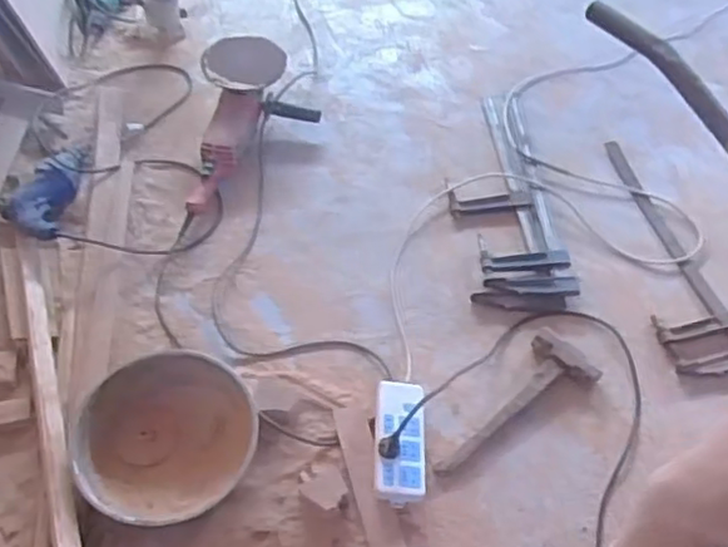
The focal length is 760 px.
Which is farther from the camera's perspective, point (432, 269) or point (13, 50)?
point (13, 50)

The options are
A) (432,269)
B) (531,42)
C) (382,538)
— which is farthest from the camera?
(531,42)

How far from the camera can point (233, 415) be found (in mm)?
1283

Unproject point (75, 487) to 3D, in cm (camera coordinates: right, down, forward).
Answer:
(-41.3, 30.7, 110.5)

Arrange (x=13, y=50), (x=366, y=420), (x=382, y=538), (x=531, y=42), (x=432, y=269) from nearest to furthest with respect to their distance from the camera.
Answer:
(x=382, y=538) → (x=366, y=420) → (x=432, y=269) → (x=13, y=50) → (x=531, y=42)

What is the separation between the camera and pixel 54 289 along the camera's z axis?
1.36 metres

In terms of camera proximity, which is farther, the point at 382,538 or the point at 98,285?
the point at 98,285

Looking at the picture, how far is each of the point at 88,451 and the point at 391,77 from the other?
3.461 feet

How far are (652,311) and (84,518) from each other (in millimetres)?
1018

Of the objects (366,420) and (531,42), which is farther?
(531,42)

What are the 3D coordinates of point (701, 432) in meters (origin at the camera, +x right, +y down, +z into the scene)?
(0.561, 0.264, 1.251)

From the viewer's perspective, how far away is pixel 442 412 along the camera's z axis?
4.150 feet

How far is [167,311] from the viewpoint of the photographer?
53.83 inches

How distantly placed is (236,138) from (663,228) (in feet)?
2.84

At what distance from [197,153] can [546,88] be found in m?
0.81

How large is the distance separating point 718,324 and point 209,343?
36.18 inches

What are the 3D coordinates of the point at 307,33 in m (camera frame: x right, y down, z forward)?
(-0.135, -0.574, 1.827)

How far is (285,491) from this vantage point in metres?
1.19

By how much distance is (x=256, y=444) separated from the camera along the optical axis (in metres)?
1.20

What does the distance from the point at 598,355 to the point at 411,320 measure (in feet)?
1.11

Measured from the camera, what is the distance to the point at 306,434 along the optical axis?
122.2 cm

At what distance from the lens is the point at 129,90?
5.452 feet

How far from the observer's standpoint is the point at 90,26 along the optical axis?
175.2 cm
